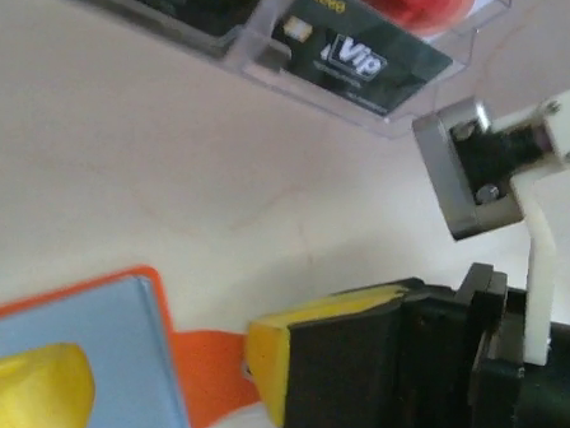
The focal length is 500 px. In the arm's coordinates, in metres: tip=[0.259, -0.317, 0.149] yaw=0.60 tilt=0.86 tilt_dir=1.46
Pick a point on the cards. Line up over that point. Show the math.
Cards: pixel (369, 18)
Where the gripper would land: (141, 316)
Offset right in the image ≈ 0.078 m
Offset up in the image ≈ 0.126 m
Image right, in the arm's axes = (cos(yaw), sin(yaw)) = (cos(0.60), sin(0.60)) = (0.825, 0.565)
Image up, in the arm's axes = (-sin(yaw), cos(yaw)) = (-0.565, 0.825)
Move = offset right × image right + offset up × image up = 0.078 × (0.825, 0.565) + 0.126 × (-0.565, 0.825) = (-0.007, 0.148) m
Goal = tip + move = (0.259, -0.317) + (-0.007, 0.148) = (0.252, -0.169) m
Distance to move = √((-0.007)² + 0.148²) = 0.148 m
Already lined up (within 0.02 m)? 0.148 ≥ 0.02, so no
